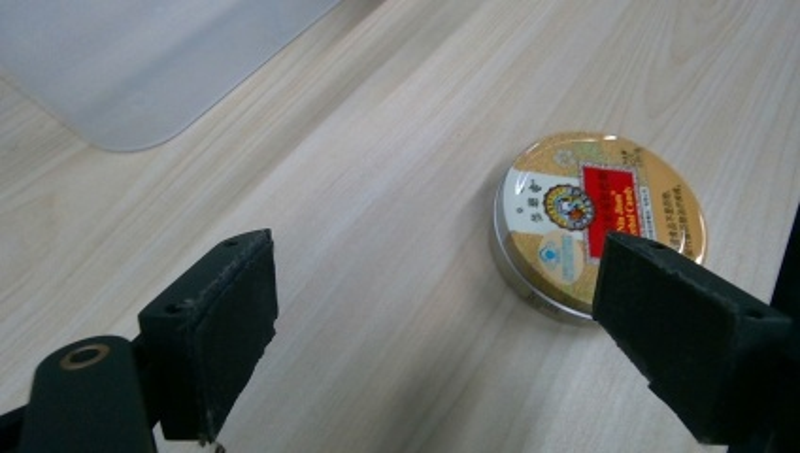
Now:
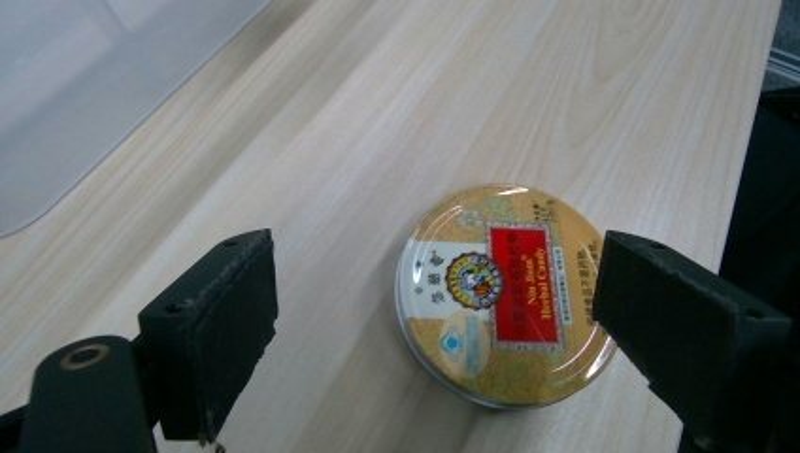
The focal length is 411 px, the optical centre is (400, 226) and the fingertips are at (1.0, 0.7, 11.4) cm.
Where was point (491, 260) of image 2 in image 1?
[583, 192]
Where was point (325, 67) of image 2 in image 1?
[423, 32]
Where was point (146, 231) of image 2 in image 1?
[264, 155]
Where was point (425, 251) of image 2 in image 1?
[524, 180]
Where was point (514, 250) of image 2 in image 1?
[604, 186]
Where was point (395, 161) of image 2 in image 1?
[485, 115]
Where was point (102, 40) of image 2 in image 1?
out of view
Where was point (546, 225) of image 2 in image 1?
[633, 168]
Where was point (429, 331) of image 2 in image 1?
[529, 243]
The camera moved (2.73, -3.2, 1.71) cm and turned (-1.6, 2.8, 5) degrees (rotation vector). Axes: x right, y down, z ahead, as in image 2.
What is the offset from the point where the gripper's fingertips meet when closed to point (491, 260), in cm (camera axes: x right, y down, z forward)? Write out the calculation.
Same point in image 1: (583, 192)
Lens distortion: small
Without the rotation = (583, 192) rotated by (1.6, -2.8, -5) degrees = (556, 167)
Parallax in y = 167 − 260 = -93 px
Pixels from centre = 167 − 226 = -59 px
Depth = (focal length × move down − pixels from centre × move ahead) ÷ parallax = (411 × (-3.2) − (-59) × 1.71) ÷ (-93) = (-1315.2 − (-100.89)) ÷ (-93) = -1214.31 ÷ (-93) = 13.1 cm
Right of the camera = (x − centre x) × depth ÷ focal length = (491 − 400) × 13.1 ÷ 411 = 2.9 cm
Down from the camera = (y − centre y) × depth ÷ focal length = (260 − 226) × 13.1 ÷ 411 = 1.1 cm
From the fingertips = (right, down, depth) − fingertips = (2.9, 1.1, 13.1) − (1.0, 0.7, 11.4) = (1.9, 0.4, 1.7) cm
If I closed now, would that point be between the fingertips? no
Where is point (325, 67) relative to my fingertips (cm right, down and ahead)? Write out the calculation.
Same point in image 1: (423, 32)
Lens distortion: small
Without the rotation = (423, 32) rotated by (1.6, -2.8, -5) degrees = (385, 17)
Parallax in x = 385 − 325 = 60 px
Pixels from centre = 385 − 400 = -15 px
Depth = (focal length × move right − pixels from centre × move ahead) ÷ parallax = (411 × 2.73 − (-15) × 1.71) ÷ 60 = (1122.03 − (-25.65)) ÷ 60 = 1147.68 ÷ 60 = 19.1 cm
Right of the camera = (x − centre x) × depth ÷ focal length = (325 − 400) × 19.1 ÷ 411 = -3.5 cm
Down from the camera = (y − centre y) × depth ÷ focal length = (67 − 226) × 19.1 ÷ 411 = -7.4 cm
From the fingertips = (right, down, depth) − fingertips = (-3.5, -7.4, 19.1) − (1.0, 0.7, 11.4) = (-4.5, -8.1, 7.7) cm
If I closed now, would that point be between the fingertips? no
